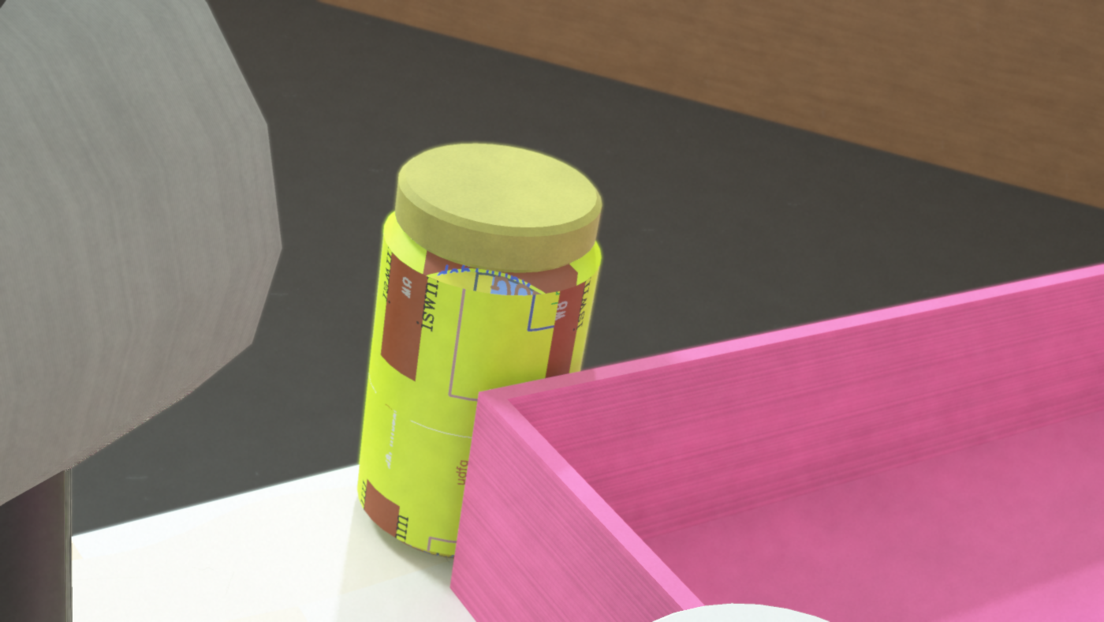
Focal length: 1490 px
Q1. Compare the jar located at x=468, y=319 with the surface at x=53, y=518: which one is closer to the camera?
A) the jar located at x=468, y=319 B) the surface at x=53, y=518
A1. B)

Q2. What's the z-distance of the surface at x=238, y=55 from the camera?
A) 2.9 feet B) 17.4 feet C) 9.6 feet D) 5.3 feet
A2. C)

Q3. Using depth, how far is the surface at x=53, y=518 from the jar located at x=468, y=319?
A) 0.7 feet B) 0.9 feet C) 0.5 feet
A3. A)

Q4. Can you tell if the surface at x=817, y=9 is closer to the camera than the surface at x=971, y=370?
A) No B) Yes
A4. A)

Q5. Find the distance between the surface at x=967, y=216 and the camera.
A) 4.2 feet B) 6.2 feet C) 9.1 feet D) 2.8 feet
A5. C)

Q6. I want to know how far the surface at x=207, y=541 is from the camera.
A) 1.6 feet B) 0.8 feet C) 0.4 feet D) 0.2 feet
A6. A)

